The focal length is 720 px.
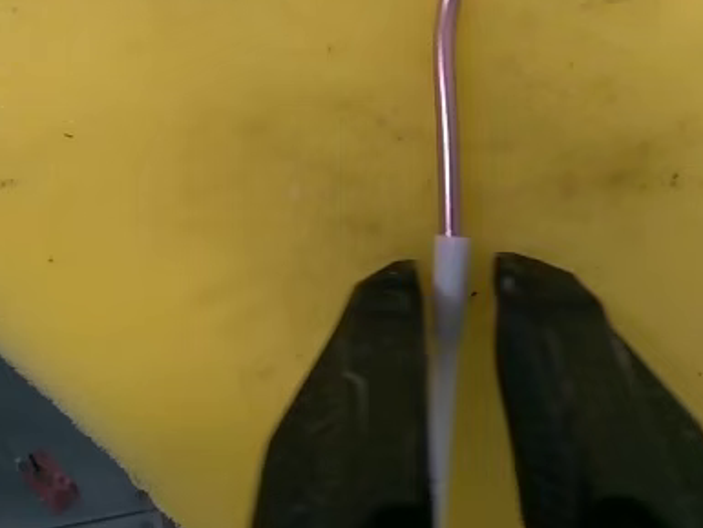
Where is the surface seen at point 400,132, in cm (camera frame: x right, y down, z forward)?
(0.7, -1.9, 10.1)

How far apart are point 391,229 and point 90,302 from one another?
1.69 inches

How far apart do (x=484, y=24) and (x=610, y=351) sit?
0.168ft

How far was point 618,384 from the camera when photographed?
0.233ft

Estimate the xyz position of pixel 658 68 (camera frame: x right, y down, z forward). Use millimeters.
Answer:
(45, -29, 100)

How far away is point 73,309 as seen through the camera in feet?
0.334

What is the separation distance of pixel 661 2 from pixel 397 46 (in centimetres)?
4.0

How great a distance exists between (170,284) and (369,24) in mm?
46

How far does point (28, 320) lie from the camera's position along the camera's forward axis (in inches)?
4.02

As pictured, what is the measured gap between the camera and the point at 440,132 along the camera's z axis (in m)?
0.100

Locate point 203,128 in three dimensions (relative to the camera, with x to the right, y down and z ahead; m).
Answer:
(-0.021, -0.019, 0.101)

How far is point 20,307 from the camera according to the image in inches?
4.02

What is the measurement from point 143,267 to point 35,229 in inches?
0.63

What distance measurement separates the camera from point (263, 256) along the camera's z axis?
0.102 metres

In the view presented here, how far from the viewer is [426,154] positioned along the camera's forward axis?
101mm

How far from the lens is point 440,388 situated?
0.102m

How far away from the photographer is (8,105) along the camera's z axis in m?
0.102

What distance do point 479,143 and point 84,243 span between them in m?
0.057
